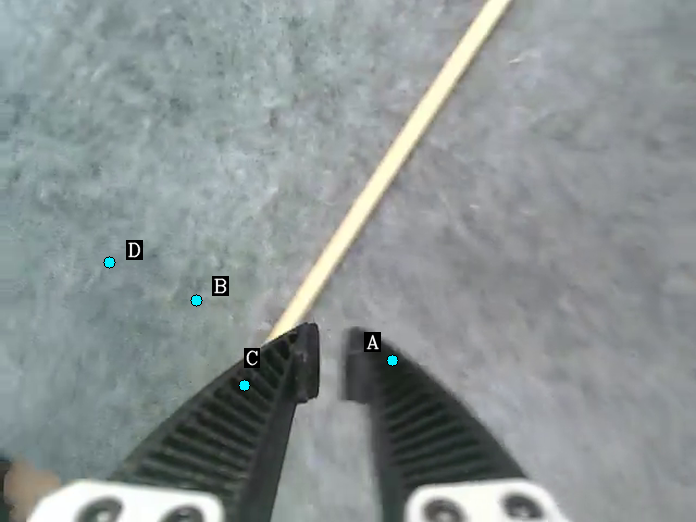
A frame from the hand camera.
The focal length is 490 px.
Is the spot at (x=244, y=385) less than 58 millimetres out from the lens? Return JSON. {"estimate": false}
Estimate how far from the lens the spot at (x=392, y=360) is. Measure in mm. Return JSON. {"estimate_mm": 118}
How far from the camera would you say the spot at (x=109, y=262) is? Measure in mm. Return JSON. {"estimate_mm": 181}
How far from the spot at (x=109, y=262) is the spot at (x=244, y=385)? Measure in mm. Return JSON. {"estimate_mm": 104}
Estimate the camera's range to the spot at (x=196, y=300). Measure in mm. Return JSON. {"estimate_mm": 184}
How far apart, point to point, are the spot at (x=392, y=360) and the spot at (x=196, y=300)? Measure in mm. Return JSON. {"estimate_mm": 95}
